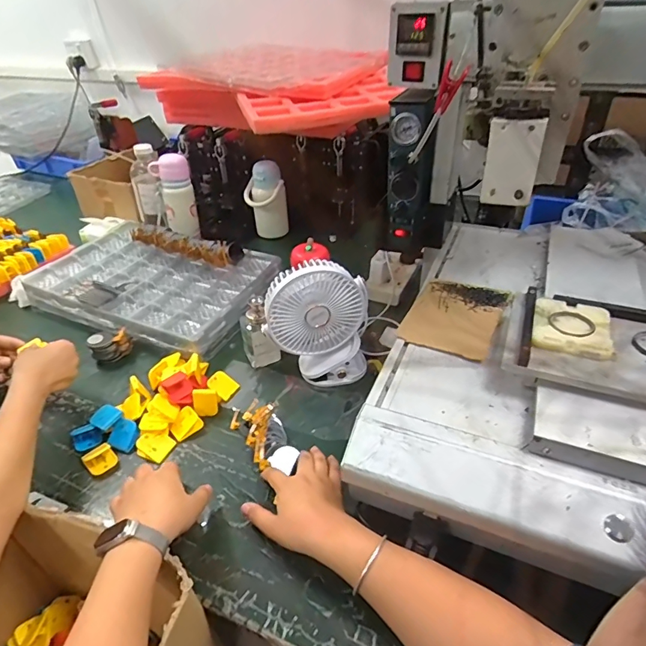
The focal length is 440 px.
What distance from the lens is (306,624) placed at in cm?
44.1

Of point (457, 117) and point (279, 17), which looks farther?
point (279, 17)

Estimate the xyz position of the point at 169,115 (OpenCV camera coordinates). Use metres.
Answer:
(-0.409, -0.550, 1.174)

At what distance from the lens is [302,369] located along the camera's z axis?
0.725 m

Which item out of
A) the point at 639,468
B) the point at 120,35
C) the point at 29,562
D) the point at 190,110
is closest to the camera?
the point at 639,468

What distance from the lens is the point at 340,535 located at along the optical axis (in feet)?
1.457

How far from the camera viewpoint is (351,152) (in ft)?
3.447

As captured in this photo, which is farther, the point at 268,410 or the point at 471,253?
the point at 471,253

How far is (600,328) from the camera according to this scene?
486 millimetres

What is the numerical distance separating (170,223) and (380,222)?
567 mm

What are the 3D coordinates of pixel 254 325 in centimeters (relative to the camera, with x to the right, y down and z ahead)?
(-11.0, 0.4, 71.7)

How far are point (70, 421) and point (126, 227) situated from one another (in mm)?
564

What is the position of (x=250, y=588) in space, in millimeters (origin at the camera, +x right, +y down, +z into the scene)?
(-77, 281, 469)

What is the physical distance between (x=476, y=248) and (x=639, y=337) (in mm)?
324

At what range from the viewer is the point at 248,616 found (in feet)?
1.471

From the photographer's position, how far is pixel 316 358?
72.4cm

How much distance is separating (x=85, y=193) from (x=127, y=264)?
13.82 inches

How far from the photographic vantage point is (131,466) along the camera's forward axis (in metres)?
0.605

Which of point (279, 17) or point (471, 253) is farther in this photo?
point (279, 17)

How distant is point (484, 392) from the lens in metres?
0.485

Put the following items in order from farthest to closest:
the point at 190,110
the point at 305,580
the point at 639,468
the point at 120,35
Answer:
the point at 120,35 > the point at 190,110 > the point at 305,580 > the point at 639,468

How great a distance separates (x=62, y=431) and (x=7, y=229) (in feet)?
2.329

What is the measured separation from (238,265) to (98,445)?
471mm
